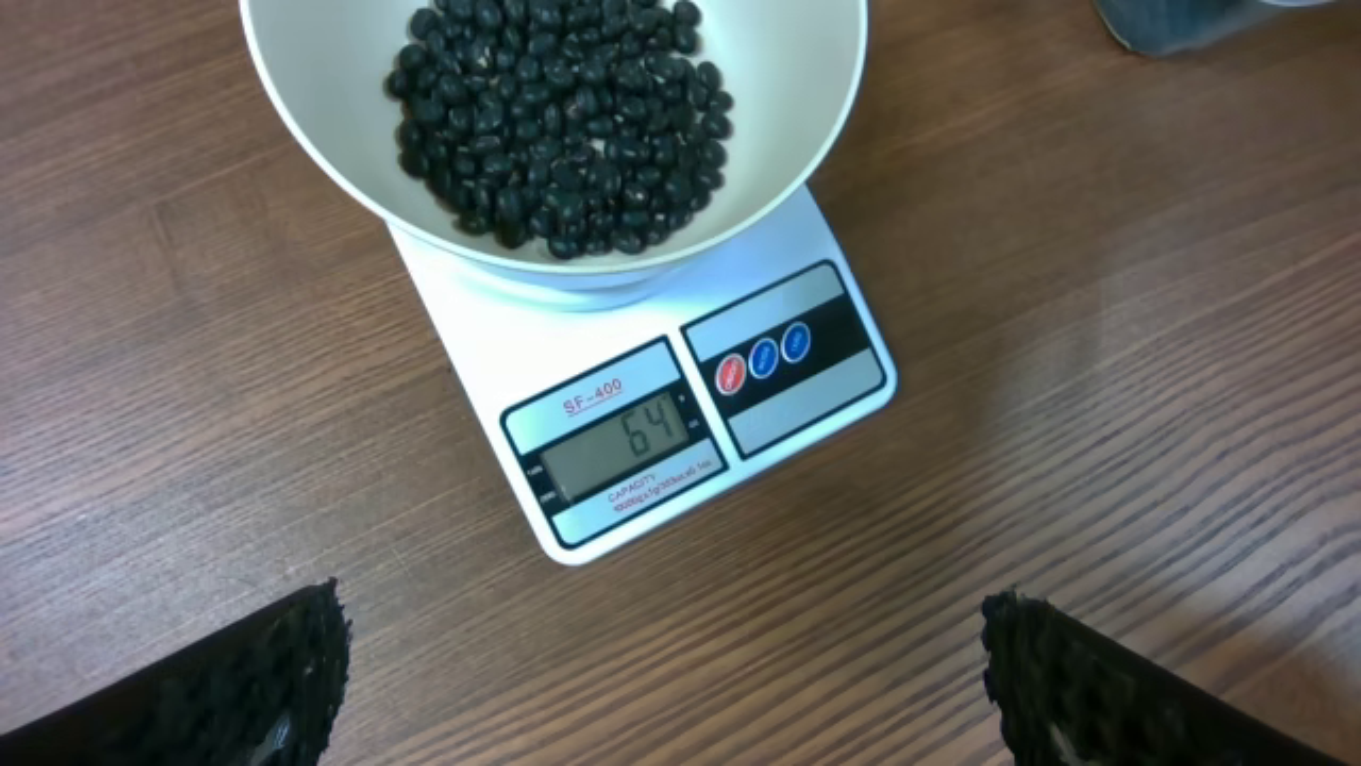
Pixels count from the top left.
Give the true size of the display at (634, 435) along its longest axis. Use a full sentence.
Judging from the image, the display at (634, 435) is about 50 mm long.
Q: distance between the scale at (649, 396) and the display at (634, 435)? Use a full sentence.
The segment joining the scale at (649, 396) and the display at (634, 435) has a length of 15 mm.
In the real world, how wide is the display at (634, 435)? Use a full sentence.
The display at (634, 435) has a width of 19 mm.
